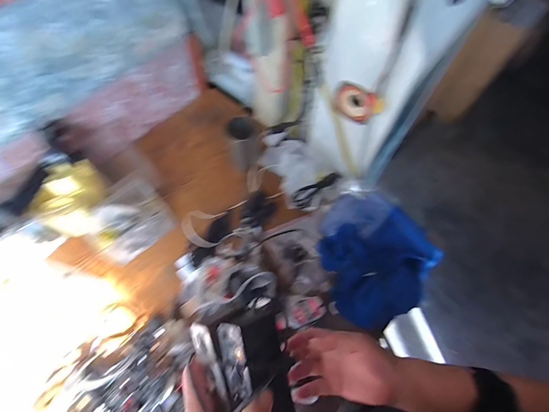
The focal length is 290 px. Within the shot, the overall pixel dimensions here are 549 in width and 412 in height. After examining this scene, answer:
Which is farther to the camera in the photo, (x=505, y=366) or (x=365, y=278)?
(x=505, y=366)

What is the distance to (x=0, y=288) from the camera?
536 mm

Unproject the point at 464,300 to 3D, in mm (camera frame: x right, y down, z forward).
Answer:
(810, 401, 1243)

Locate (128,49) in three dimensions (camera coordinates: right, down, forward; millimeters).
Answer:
(-287, -308, 574)

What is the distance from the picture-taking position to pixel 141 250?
0.60 meters

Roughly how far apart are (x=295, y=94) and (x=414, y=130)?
1134mm

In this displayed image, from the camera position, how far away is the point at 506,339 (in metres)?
1.18

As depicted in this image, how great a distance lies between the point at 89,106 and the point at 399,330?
1.29m

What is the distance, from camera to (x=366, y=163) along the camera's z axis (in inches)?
24.36

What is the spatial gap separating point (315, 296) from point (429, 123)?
4.440ft

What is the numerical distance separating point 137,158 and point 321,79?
16.05 inches

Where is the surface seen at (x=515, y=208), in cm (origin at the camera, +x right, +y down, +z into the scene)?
(116.8, 1.4, 141.4)

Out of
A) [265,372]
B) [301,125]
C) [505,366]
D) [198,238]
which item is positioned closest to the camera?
[265,372]

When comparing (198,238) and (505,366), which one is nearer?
(198,238)

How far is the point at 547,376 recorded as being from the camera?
1123 mm

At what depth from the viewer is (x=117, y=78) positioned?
59.3cm

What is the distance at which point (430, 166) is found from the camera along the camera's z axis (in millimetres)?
1466

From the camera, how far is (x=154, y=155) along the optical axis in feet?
2.32

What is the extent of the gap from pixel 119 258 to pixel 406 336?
1136mm

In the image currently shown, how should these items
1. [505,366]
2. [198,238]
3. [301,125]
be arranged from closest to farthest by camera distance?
[198,238] < [301,125] < [505,366]

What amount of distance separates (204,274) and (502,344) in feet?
4.26

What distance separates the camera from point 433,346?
3.891ft

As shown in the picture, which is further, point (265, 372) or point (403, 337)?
point (403, 337)
